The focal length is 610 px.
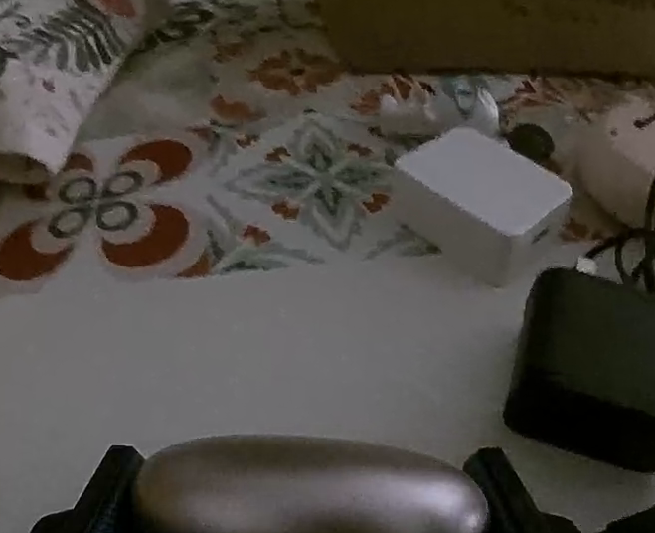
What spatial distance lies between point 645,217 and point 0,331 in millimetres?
224

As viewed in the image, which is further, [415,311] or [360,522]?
[415,311]

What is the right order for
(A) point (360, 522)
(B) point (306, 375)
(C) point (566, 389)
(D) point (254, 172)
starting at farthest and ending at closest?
(D) point (254, 172)
(B) point (306, 375)
(C) point (566, 389)
(A) point (360, 522)

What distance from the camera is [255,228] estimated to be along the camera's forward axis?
0.222m

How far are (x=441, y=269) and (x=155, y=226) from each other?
0.106 meters

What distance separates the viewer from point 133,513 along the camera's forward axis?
93 mm

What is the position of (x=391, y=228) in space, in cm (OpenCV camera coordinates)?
(2.3, -1.4, 22.2)

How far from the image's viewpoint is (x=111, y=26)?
28.7cm

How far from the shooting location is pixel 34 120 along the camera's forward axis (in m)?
0.207

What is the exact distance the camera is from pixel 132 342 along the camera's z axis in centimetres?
18.3

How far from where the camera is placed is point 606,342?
14.7 cm

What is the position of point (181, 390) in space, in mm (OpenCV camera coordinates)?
(-42, 36, 171)

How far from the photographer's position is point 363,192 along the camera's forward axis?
237 mm

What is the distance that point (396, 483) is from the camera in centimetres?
8.9

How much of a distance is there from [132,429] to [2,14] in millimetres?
200

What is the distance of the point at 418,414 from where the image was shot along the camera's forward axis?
16.5cm

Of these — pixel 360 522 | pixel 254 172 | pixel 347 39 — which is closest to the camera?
pixel 360 522

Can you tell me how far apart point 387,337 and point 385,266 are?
0.031 metres

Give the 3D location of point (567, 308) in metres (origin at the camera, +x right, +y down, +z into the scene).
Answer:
(0.064, 0.011, 0.155)

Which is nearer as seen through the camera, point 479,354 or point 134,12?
point 479,354

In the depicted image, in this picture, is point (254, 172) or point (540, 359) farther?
point (254, 172)

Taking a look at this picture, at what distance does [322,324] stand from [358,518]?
105 millimetres

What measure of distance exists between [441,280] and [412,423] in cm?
5.6
